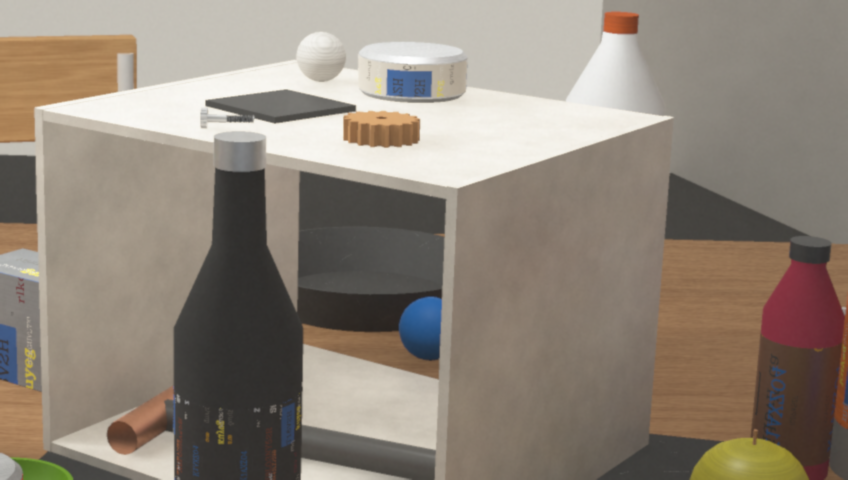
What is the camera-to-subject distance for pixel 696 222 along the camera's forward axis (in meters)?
5.181

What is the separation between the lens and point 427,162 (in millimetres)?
1066

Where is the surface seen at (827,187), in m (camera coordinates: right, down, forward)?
(1.212, -0.158, 4.974)

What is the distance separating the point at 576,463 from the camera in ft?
3.963

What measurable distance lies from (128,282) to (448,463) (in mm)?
364

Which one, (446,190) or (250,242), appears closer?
(250,242)

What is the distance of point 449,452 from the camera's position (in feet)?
3.438

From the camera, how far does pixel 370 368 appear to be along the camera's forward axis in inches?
56.54

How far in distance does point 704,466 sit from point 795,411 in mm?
146

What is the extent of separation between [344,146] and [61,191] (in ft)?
0.795

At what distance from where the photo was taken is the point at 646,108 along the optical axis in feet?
4.695

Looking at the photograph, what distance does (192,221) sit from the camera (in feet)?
4.414

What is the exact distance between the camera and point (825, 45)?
16.202ft

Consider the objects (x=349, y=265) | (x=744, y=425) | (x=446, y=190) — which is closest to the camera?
(x=446, y=190)

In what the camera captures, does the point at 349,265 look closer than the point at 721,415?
No

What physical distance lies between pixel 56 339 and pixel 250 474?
0.337 metres

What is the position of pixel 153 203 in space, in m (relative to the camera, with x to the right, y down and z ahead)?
(-0.213, -0.029, 1.302)

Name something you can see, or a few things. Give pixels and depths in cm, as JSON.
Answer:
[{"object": "tile", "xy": [280, 106], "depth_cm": 120.3}, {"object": "ball", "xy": [321, 57], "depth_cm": 131.3}]
